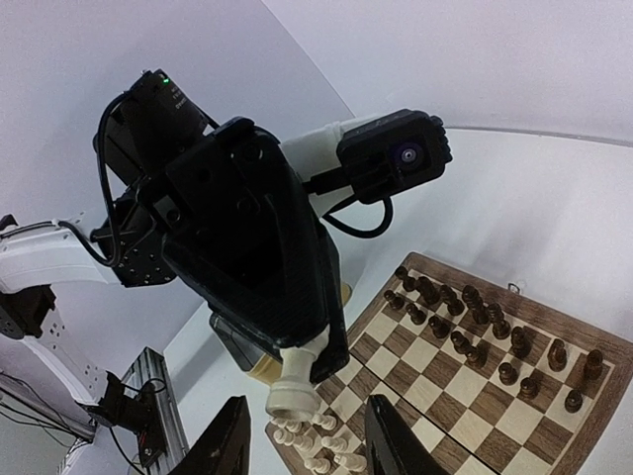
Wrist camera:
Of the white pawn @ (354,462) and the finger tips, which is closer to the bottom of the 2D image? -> The white pawn @ (354,462)
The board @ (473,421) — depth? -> About 236 mm
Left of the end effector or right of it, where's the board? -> Right
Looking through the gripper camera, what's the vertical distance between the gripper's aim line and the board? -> 155 mm down
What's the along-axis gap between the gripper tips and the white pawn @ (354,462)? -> About 88 mm
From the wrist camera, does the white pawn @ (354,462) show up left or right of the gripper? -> Right
